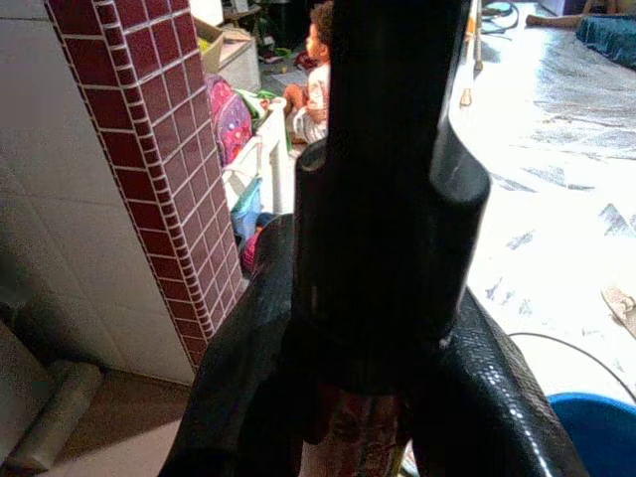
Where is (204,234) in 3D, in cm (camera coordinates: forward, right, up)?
(63.2, -18.0, 0.0)

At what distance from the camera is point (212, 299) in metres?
0.690

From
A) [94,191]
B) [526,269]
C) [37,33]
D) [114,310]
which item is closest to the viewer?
[37,33]

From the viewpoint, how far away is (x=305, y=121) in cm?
153.1

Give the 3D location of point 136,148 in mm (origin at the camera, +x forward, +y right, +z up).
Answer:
(474, -215, 101)

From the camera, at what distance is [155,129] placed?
478mm

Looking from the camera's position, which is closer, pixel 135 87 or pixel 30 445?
pixel 135 87

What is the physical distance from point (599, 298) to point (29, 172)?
4.038ft

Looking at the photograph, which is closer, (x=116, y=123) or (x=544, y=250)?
(x=116, y=123)

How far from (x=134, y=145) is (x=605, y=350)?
3.402ft

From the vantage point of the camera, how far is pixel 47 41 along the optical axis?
42.3 centimetres

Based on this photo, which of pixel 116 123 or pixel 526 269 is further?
pixel 526 269

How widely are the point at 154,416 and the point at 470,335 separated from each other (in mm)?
930

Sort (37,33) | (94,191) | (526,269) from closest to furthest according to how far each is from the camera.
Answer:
(37,33), (94,191), (526,269)

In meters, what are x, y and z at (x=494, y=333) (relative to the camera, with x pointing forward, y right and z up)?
(0.064, 0.028, -0.016)

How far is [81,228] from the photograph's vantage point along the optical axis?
61.0 cm

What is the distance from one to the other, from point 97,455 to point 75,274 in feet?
1.241

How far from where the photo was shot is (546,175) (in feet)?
4.768

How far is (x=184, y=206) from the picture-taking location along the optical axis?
56.3 centimetres

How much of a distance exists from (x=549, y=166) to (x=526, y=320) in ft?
2.576

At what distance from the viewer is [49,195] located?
583 mm

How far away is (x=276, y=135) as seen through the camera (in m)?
1.059

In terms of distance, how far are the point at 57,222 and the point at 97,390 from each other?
1.486 feet
